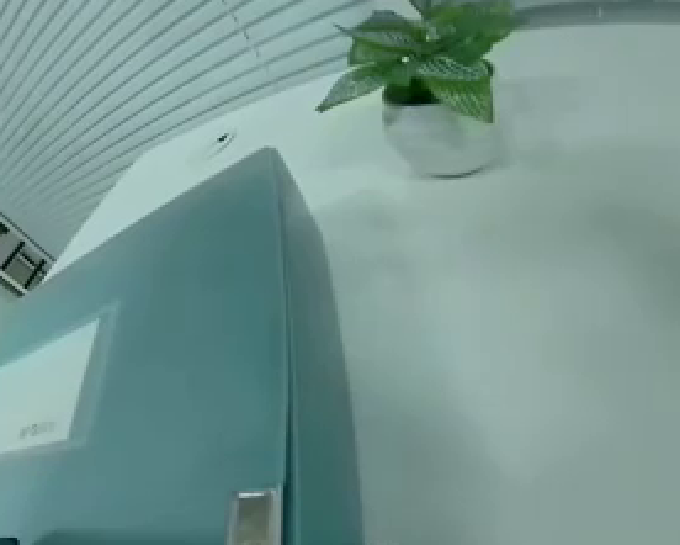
Looking through the camera, the spot at (139, 149) is about 53.7 cm away.
The photo places the spot at (360, 398) at a depth of 12.7 cm.
Ranking the spot at (134, 114) and the spot at (530, 422) by depth, the farther comes out as the spot at (134, 114).
The depth of the spot at (422, 304) is 14.8 cm.
The vector from the spot at (139, 149) to the spot at (360, 398) has a length of 57.1 cm.
The spot at (176, 270) is at a depth of 10.5 cm.
The distance from the camera to the spot at (526, 430) is 10.4 cm.
